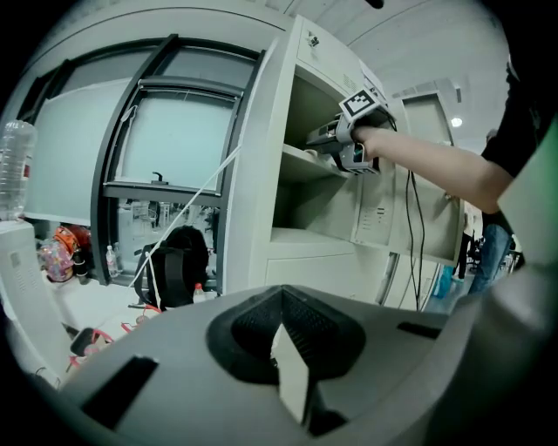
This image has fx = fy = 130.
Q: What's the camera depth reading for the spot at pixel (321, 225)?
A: About 47.2 cm.
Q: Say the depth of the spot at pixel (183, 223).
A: I'd say 78.2 cm.
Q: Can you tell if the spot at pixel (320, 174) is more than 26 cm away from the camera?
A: Yes
